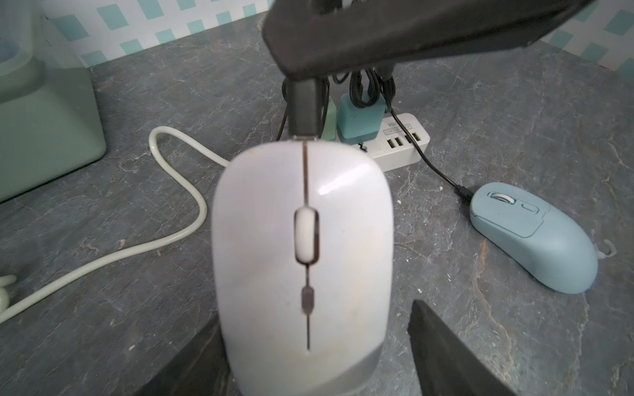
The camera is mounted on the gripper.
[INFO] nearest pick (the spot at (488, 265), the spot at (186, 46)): spot at (488, 265)
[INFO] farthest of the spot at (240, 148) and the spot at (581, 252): spot at (240, 148)
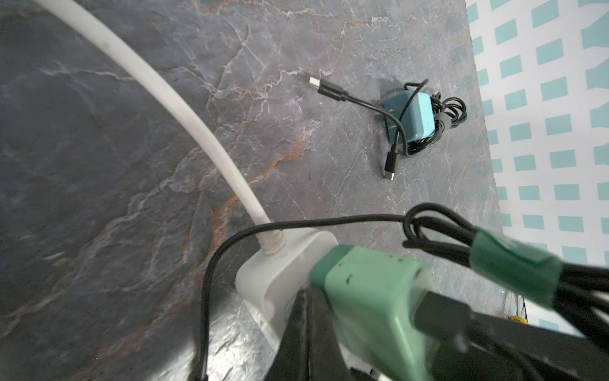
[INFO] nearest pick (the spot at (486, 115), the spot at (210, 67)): spot at (210, 67)
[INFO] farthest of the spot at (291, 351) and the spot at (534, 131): spot at (534, 131)
